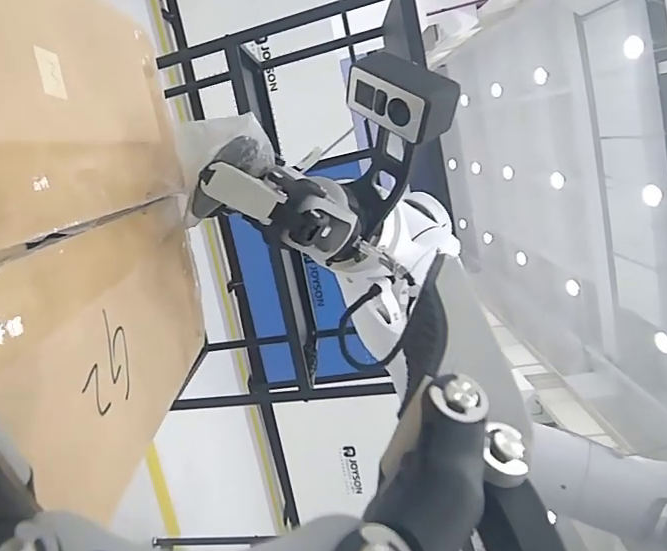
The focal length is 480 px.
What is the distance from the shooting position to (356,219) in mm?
341

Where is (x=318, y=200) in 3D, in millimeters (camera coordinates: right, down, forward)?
(-9, -48, 317)

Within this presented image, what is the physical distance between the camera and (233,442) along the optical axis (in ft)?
9.62

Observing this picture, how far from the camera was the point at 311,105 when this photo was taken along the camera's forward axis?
2924mm

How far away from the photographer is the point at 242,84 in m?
0.93

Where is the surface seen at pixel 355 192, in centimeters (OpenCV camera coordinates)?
(1.7, -6.3, 37.8)

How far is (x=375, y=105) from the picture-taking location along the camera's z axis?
319 mm

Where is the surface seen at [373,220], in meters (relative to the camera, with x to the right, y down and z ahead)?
(0.029, -0.040, 0.369)

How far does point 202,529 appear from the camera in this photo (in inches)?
91.35

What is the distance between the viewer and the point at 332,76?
288.9 cm

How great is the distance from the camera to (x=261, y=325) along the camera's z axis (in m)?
3.25

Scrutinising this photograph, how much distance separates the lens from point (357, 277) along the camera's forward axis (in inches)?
16.02
